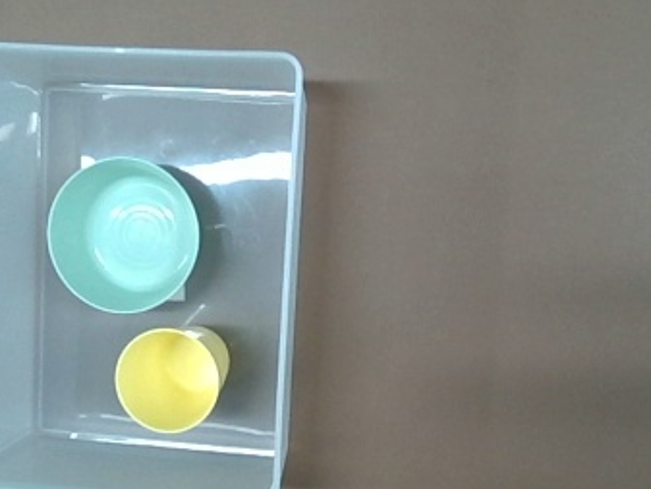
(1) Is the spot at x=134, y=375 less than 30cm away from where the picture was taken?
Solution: no
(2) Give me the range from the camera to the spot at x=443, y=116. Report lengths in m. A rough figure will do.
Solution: 0.60m
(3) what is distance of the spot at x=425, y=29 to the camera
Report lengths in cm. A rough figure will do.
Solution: 59cm
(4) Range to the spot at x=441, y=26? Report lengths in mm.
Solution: 593mm
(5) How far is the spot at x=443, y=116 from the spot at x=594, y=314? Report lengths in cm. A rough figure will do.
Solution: 20cm
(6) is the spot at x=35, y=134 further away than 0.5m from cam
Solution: yes
